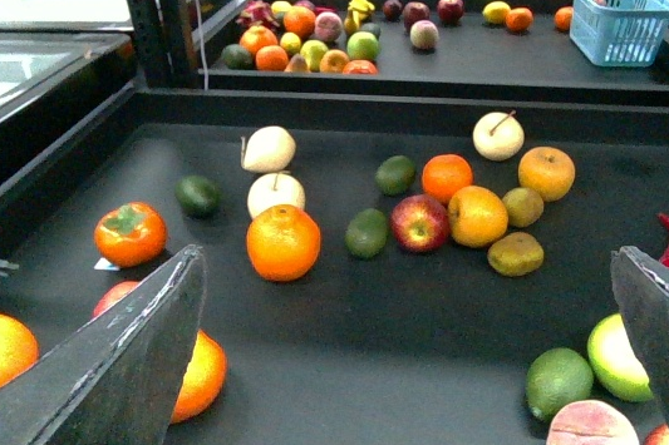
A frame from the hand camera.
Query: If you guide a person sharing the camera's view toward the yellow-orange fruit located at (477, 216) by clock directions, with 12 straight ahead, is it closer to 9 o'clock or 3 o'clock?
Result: 3 o'clock.
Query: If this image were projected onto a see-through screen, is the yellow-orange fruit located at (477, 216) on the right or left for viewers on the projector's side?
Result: Right.
